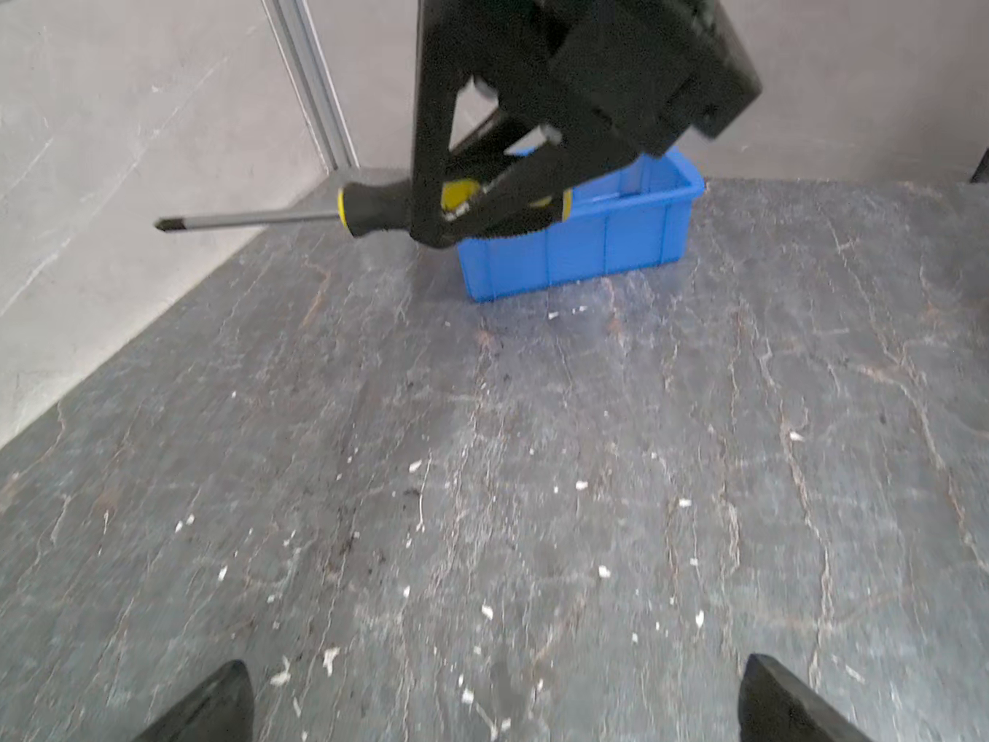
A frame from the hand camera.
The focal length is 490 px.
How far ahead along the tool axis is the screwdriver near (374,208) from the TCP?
It's 14.7 cm.
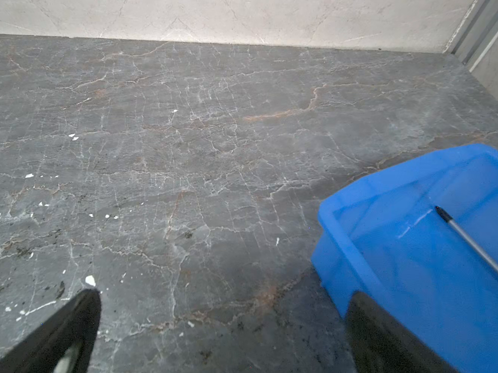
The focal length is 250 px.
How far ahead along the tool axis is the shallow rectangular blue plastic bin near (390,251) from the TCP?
It's 7.0 cm.
